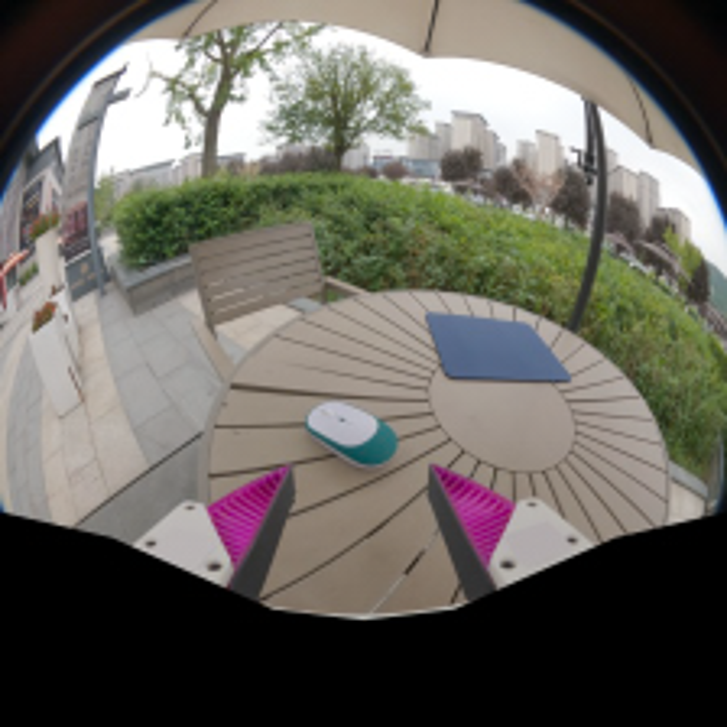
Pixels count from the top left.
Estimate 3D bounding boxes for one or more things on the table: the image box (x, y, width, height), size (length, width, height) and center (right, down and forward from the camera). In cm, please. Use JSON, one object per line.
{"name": "white and teal mouse", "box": [305, 402, 94, 65], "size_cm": [9.2, 5.1, 3.2], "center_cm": [-1.4, 7.6, 28.7]}

